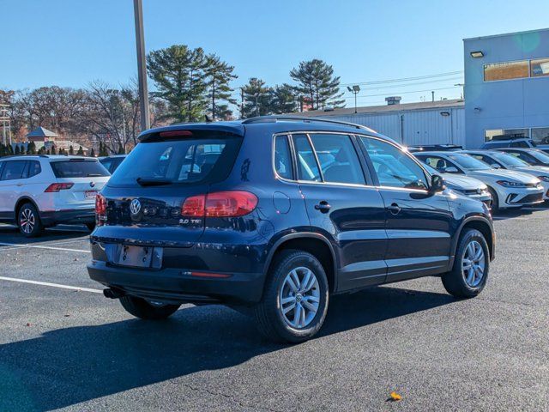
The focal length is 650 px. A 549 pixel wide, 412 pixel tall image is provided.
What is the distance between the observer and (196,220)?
4.96m

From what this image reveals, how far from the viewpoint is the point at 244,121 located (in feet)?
17.9

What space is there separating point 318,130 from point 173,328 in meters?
2.23

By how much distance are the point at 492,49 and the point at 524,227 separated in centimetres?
2296

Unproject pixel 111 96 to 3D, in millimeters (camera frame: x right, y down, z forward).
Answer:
(-16495, -11040, 66000)

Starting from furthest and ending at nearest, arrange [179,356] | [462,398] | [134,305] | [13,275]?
[13,275], [134,305], [179,356], [462,398]

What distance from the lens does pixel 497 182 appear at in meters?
15.6

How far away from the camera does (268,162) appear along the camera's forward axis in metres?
5.23

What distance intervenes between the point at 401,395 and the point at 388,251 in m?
2.04

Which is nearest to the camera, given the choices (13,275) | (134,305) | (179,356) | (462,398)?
(462,398)

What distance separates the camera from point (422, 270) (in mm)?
6457

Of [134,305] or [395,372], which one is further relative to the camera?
[134,305]

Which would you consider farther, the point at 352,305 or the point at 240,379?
the point at 352,305

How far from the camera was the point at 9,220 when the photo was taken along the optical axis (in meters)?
14.0

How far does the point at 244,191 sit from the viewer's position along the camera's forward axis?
4949 mm

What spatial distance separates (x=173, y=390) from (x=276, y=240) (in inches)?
53.9

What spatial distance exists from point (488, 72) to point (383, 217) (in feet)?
99.7

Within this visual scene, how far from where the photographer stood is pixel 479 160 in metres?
17.1

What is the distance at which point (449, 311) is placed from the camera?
641cm

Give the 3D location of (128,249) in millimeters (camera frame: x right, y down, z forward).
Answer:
(-1178, 349, 5266)

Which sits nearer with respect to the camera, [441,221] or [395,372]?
[395,372]

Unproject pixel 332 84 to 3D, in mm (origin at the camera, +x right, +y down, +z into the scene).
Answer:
(7079, -14840, 79938)

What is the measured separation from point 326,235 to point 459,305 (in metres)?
2.08
